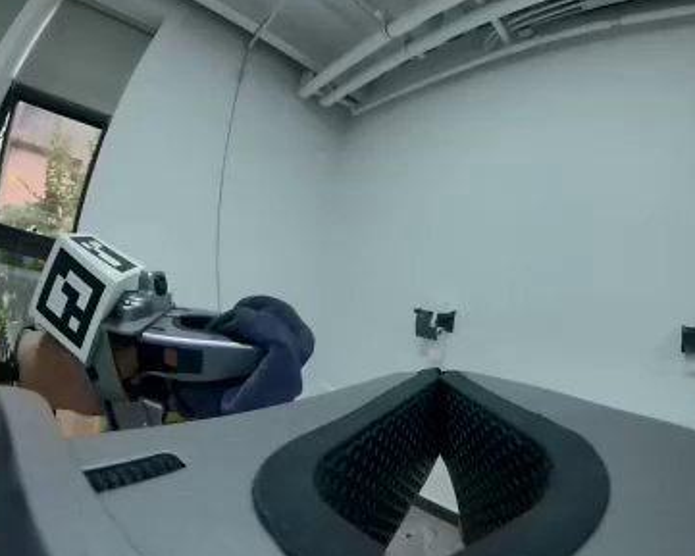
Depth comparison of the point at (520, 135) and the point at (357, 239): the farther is the point at (357, 239).
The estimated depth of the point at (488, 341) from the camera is 114 centimeters.
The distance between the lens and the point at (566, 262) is 89 centimeters.
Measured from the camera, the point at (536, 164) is 100 centimeters away.
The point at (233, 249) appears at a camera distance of 172 centimeters.
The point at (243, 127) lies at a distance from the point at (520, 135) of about 158 centimeters.
